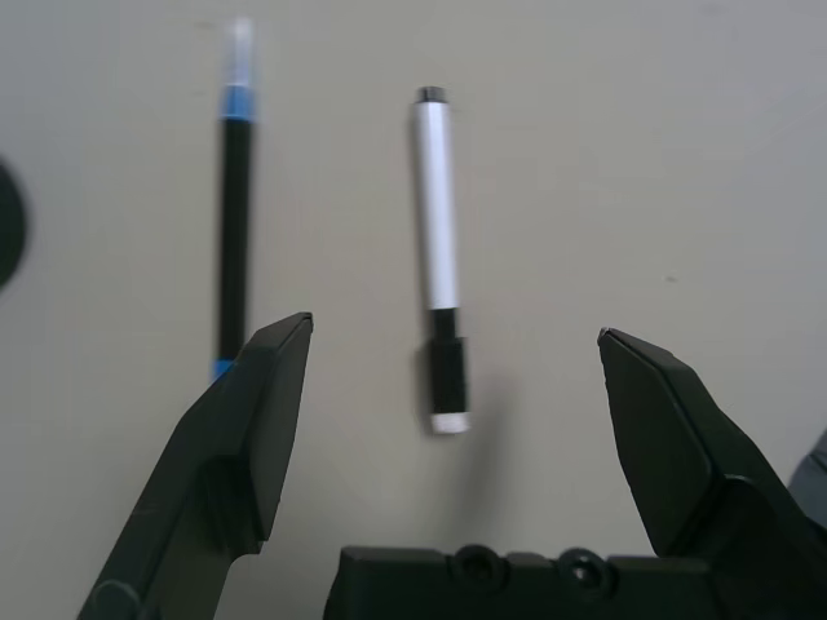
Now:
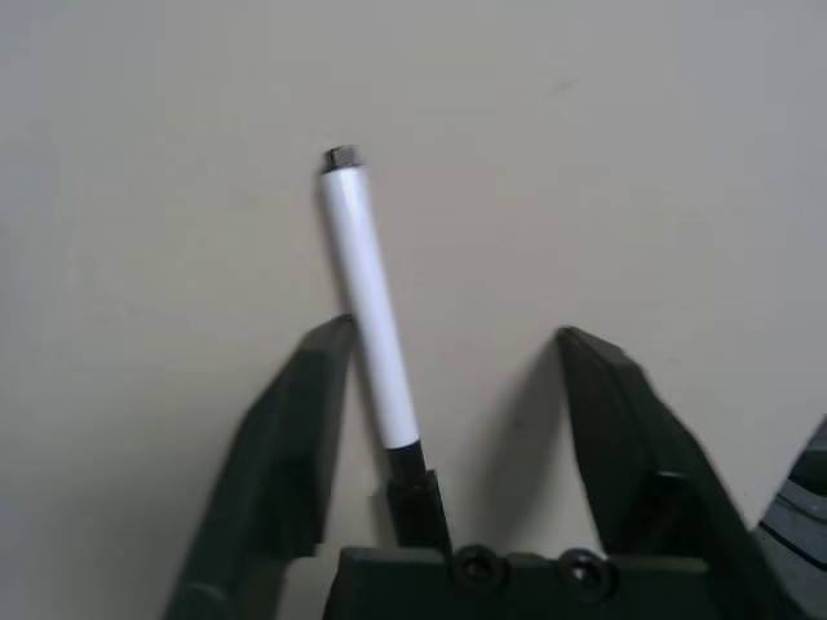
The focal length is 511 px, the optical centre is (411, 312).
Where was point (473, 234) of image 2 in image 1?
[631, 164]
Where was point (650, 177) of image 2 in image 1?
[774, 112]
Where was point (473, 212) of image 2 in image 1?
[630, 148]
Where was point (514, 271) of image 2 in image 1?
[664, 191]
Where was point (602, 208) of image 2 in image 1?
[734, 139]
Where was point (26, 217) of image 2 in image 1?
[293, 171]
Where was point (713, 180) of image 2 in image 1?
out of view
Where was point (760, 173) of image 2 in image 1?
out of view
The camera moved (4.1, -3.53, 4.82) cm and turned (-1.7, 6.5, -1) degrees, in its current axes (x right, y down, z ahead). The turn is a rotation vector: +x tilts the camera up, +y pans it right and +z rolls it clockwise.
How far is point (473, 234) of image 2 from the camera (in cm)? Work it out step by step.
Same point in image 1: (631, 164)
Lens distortion: small
Without the rotation = (631, 164) rotated by (1.7, -6.5, 1) degrees = (569, 157)
Parallax in x = 569 − 473 = 96 px
Pixels from centre = 569 − 411 = 158 px
Depth = (focal length × move right − pixels from centre × move ahead) ÷ parallax = (511 × 4.1 − 158 × 4.82) ÷ 96 = (2095.1 − 761.56) ÷ 96 = 1333.54 ÷ 96 = 13.9 cm
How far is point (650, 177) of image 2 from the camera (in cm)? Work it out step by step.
Same point in image 1: (774, 112)
Lens distortion: small
Without the rotation = (774, 112) rotated by (1.7, -6.5, 1) degrees = (700, 115)
Parallax in y = 115 − 177 = -62 px
Pixels from centre = 115 − 312 = -197 px
Depth = (focal length × move down − pixels from centre × move ahead) ÷ parallax = (511 × (-3.53) − (-197) × 4.82) ÷ (-62) = (-1803.83 − (-949.54)) ÷ (-62) = -854.29 ÷ (-62) = 13.8 cm
